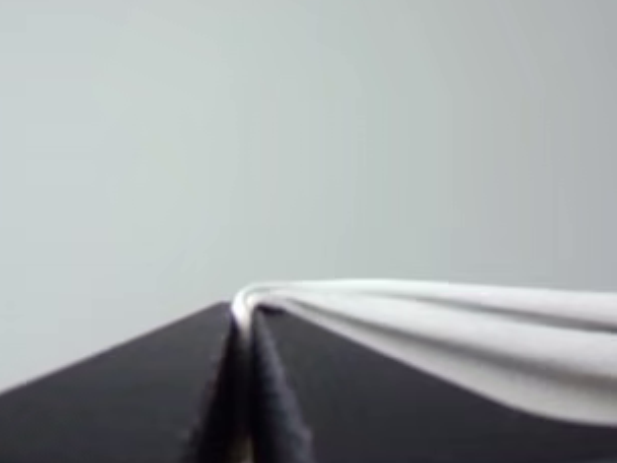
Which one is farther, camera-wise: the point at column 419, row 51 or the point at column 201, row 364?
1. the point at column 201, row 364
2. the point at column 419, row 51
2
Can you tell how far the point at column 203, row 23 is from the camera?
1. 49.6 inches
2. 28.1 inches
2
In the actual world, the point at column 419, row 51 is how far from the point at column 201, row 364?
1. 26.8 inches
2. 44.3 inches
1
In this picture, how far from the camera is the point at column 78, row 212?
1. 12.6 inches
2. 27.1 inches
2
